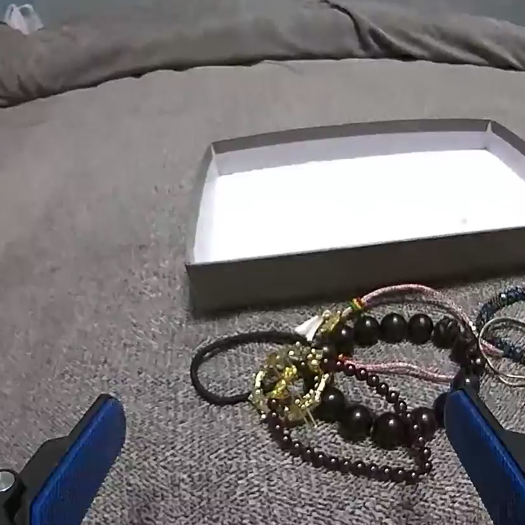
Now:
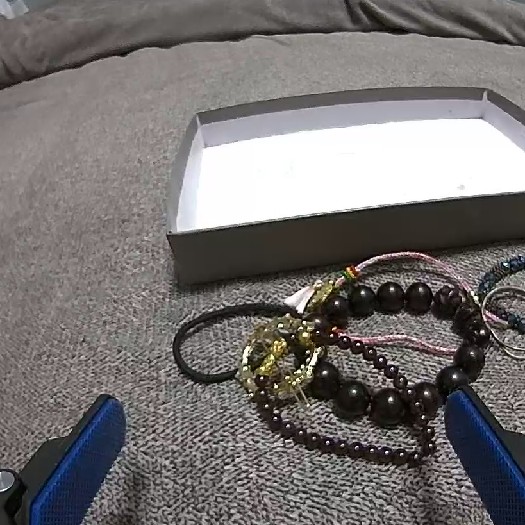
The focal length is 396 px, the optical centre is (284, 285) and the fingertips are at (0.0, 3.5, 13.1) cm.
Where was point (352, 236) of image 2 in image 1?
[360, 268]
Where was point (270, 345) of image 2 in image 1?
[282, 370]
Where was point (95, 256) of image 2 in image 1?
[113, 281]
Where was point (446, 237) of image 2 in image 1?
[448, 269]
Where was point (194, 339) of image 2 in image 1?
[210, 363]
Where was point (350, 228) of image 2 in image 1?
[357, 261]
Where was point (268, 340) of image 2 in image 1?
[280, 365]
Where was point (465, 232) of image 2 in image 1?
[467, 264]
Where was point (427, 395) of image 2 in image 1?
[425, 418]
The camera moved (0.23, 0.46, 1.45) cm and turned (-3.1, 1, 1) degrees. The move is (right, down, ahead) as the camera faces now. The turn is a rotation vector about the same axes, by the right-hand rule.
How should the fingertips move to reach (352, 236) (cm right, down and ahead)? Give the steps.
In image 1: (360, 268)
Lens distortion: too large to triangulate
Estimated depth: about 19.9 cm
Right of the camera = (x - centre x) * depth / focal length = (352 - 284) * 19.9 / 396 = 3.4 cm
Down from the camera = (y - centre y) * depth / focal length = (236 - 285) * 19.9 / 396 = -2.5 cm
Offset = (right, down, depth) - fingertips = (3.4, -2.5, 19.9) - (0.0, 3.5, 13.1) = (3.4, -6.0, 6.8) cm
Between the fingers? no
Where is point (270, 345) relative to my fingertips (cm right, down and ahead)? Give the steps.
In image 1: (282, 370)
Lens distortion: small
Without the rotation = (282, 370) rotated by (3.1, -1, -1) degrees = (276, 348)
Parallax in x = 276 - 270 = 6 px, too small to triangulate
Estimated depth: about 16.6 cm
Right of the camera = (x - centre x) * depth / focal length = (270 - 284) * 16.6 / 396 = -0.6 cm
Down from the camera = (y - centre y) * depth / focal length = (345 - 285) * 16.6 / 396 = 2.5 cm
Offset = (right, down, depth) - fingertips = (-0.6, 2.5, 16.6) - (0.0, 3.5, 13.1) = (-0.6, -1.0, 3.5) cm
Between the fingers? no
